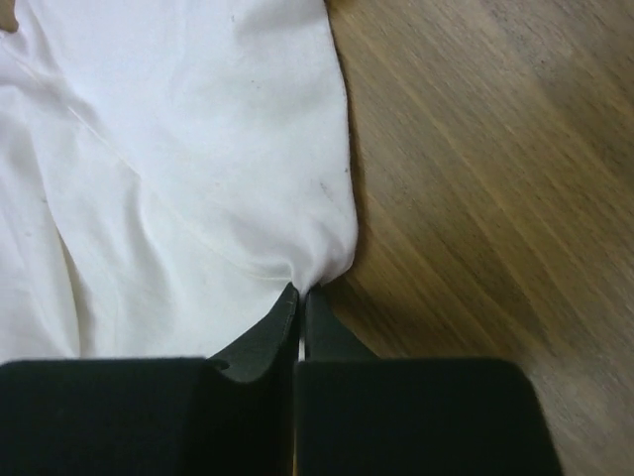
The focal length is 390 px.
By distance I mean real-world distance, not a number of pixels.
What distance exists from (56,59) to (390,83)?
169 millimetres

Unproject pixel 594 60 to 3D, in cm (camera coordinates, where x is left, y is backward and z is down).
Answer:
(-6.4, -9.0, -4.2)

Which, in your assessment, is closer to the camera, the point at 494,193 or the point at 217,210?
the point at 494,193

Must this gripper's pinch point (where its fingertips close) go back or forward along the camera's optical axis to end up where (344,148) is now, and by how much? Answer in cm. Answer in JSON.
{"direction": "back", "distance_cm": 2.1}

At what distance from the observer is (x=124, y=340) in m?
0.200

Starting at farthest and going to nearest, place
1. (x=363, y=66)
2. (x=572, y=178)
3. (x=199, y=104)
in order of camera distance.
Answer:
(x=199, y=104) → (x=363, y=66) → (x=572, y=178)

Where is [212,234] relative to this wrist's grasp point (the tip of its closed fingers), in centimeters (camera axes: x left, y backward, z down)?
(3.9, -1.4, -2.2)

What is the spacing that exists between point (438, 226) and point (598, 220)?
1.62 inches

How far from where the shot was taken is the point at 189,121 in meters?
0.156

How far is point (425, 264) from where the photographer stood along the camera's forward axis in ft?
0.415

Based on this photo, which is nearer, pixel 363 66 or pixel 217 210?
pixel 363 66

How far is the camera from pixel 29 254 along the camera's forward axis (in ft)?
0.665

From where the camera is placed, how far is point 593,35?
0.291 ft

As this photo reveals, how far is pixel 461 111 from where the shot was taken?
108mm

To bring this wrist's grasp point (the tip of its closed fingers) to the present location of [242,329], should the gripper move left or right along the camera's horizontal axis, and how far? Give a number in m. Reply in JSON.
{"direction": "left", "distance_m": 0.028}

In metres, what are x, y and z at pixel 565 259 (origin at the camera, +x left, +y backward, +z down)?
(-0.067, -0.105, 0.005)

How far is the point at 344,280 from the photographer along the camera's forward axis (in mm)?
145

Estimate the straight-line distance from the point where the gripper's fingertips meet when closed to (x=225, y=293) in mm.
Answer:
40

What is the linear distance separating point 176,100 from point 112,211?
6.8 cm

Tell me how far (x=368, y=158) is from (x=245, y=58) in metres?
0.055

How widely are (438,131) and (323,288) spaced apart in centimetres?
7.1

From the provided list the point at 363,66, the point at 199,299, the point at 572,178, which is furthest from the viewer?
the point at 199,299

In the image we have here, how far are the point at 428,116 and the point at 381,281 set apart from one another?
0.186 feet

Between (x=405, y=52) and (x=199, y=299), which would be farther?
(x=199, y=299)

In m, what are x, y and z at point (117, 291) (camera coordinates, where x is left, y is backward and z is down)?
(0.102, -0.195, 0.026)

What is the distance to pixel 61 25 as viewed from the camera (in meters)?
0.179

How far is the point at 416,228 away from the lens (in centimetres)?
12.5
